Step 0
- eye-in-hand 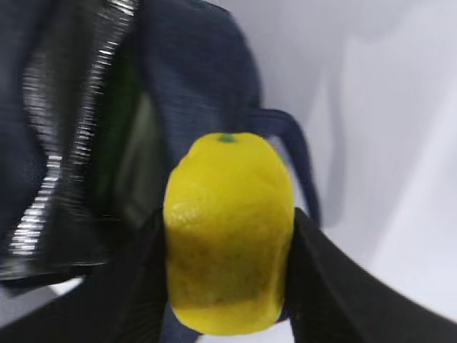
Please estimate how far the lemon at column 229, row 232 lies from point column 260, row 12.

Roughly 24.9 centimeters

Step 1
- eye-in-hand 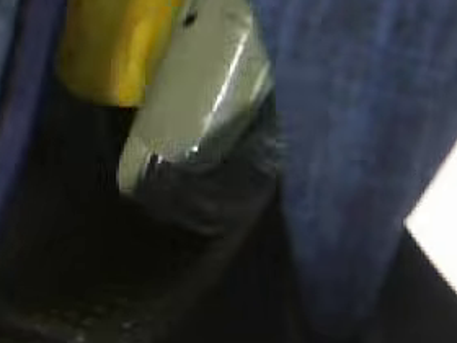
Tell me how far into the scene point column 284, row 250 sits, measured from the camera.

Roughly 9.6 centimeters

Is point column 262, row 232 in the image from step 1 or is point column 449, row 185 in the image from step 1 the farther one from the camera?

Point column 449, row 185 in the image from step 1

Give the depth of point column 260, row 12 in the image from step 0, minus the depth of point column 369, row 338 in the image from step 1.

21.9 centimeters

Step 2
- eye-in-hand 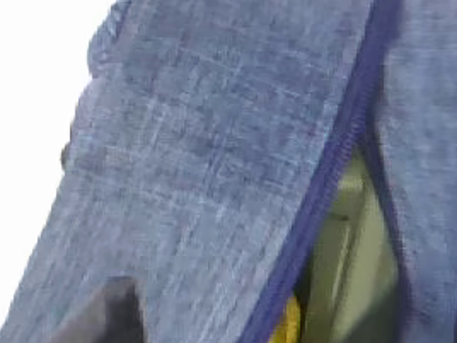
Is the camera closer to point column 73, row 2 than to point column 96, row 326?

No

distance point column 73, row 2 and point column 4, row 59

Roughly 3.9 centimeters

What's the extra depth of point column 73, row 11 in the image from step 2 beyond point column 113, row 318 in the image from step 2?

Roughly 26.1 centimeters

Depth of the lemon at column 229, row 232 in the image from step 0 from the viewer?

Roughly 9.7 centimeters

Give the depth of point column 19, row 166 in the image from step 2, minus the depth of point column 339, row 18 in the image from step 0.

10.1 centimeters

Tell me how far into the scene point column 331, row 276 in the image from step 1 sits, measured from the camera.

Roughly 9.1 centimeters

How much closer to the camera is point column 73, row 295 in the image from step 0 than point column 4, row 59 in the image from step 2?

29.7 centimeters

